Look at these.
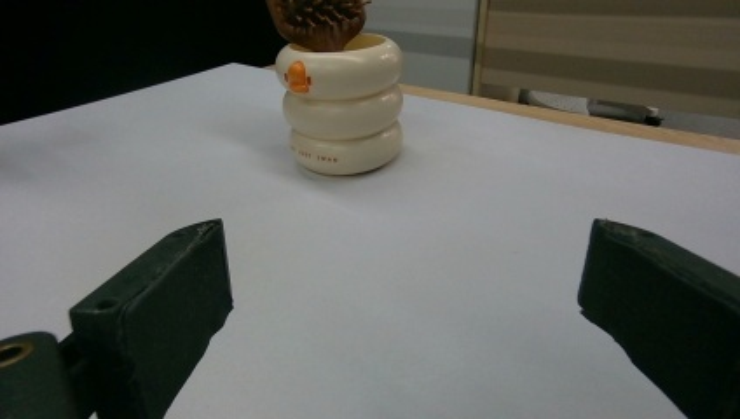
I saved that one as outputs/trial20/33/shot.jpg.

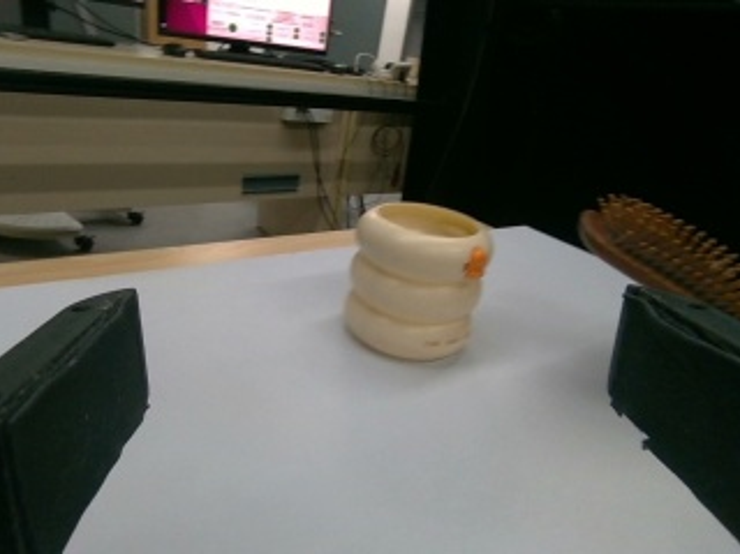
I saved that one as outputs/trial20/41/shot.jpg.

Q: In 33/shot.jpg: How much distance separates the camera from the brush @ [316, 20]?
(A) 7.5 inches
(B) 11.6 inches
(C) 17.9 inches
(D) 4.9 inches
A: (B)
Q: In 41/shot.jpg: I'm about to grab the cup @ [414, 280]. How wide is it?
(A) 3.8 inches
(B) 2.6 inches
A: (A)
